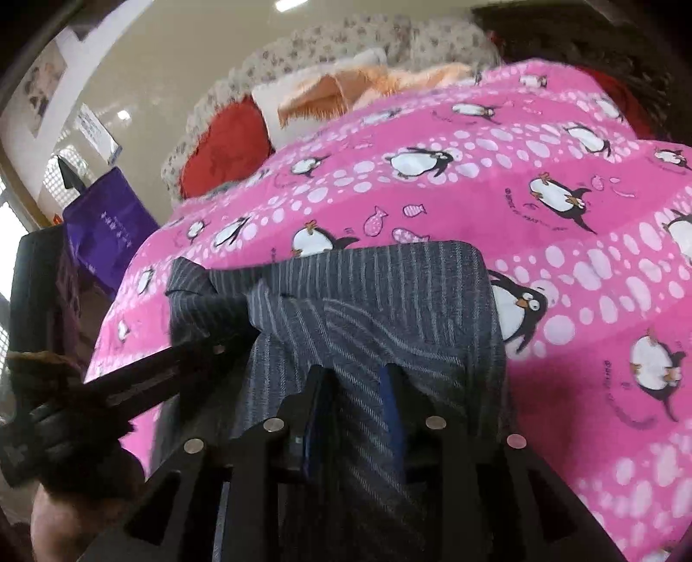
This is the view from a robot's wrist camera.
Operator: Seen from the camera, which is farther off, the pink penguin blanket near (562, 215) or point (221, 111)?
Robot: It would be point (221, 111).
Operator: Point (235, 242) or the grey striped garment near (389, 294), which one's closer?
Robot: The grey striped garment near (389, 294) is nearer.
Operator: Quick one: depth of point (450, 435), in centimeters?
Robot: About 6.9 cm.
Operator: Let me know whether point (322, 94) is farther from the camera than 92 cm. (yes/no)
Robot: no
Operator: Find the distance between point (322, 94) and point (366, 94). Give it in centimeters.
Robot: About 10.0 cm apart.
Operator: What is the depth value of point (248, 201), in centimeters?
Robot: Roughly 28.7 cm.
